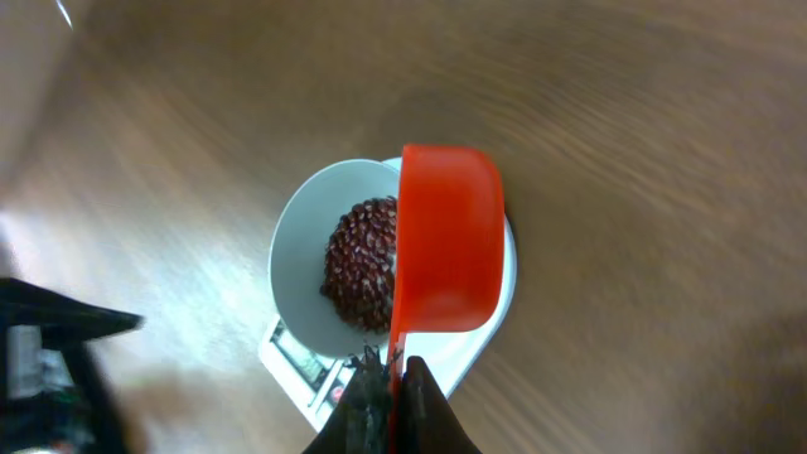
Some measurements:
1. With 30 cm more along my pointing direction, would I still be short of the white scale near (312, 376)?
no
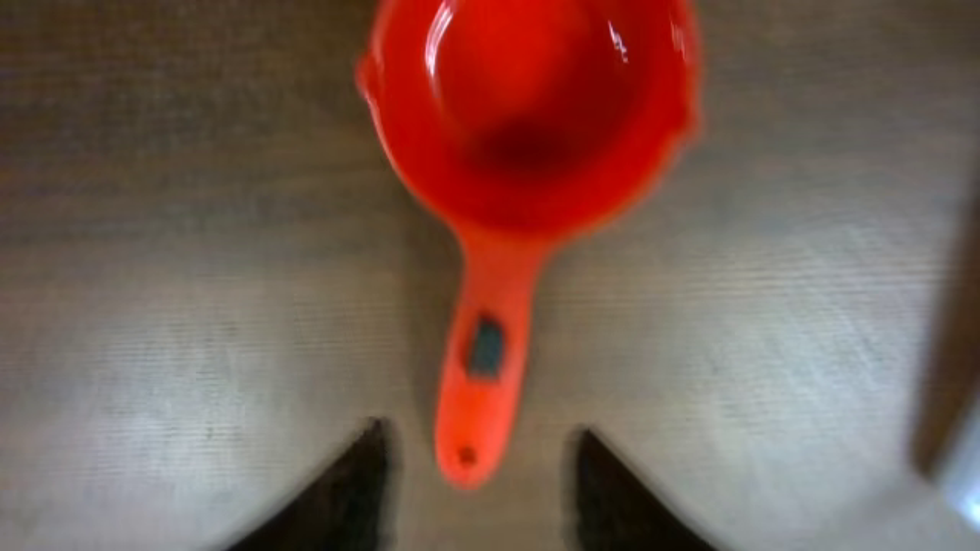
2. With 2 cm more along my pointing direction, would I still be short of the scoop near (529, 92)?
yes
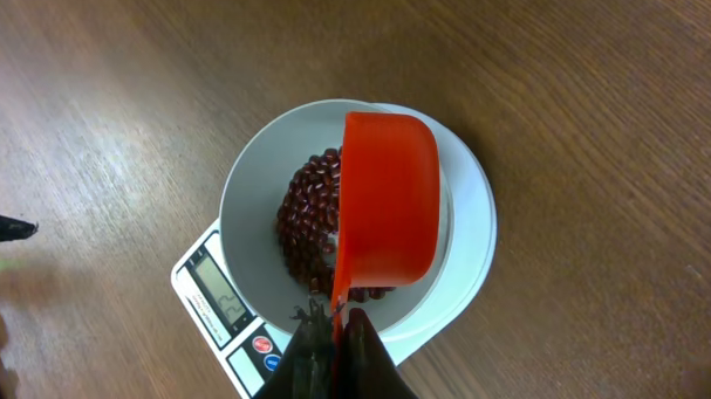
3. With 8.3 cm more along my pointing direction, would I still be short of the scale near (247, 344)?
yes
